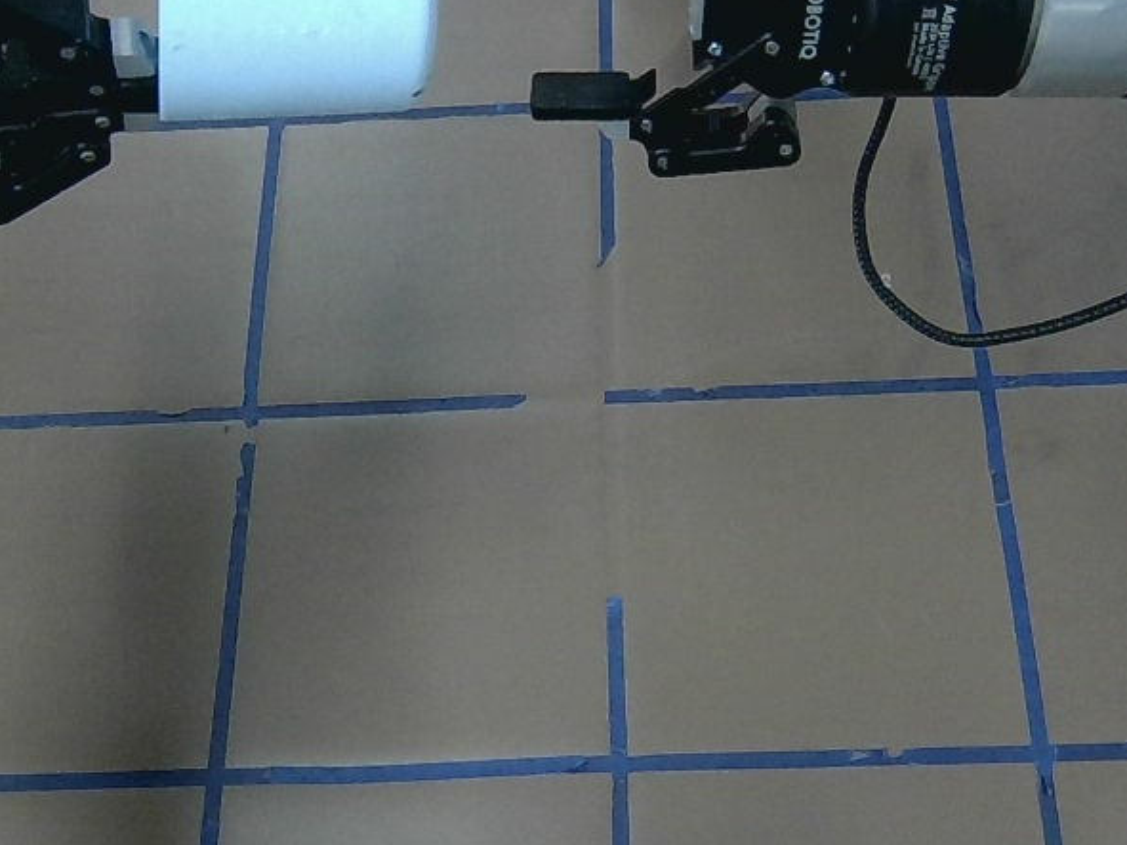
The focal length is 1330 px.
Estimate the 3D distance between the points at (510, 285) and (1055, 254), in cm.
37.4
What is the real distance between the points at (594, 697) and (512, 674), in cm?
5.2
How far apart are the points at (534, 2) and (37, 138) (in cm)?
64.1
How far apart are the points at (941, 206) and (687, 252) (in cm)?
18.2
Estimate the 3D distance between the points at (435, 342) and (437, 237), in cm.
8.5
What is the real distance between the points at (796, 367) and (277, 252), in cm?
37.3
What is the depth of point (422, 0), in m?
0.42
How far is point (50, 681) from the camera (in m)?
0.83
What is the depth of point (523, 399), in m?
0.89
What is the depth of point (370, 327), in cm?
91.4
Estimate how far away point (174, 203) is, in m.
0.97
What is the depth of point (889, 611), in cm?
81.2
